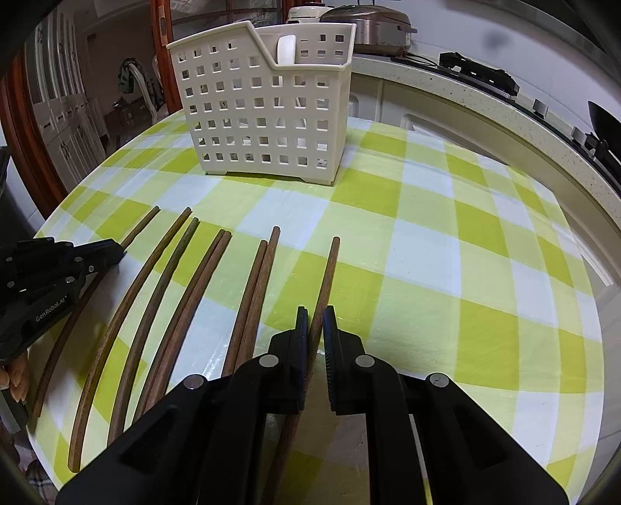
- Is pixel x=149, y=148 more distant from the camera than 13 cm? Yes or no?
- yes
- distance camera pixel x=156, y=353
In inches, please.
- It's about 4.5 in away.
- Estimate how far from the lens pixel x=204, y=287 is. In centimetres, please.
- 14.3 cm, roughly.
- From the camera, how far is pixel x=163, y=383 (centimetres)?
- I'd estimate 10.2 cm.
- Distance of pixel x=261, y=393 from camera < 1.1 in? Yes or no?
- no
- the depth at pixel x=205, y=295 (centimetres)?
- That's 14.1 cm.
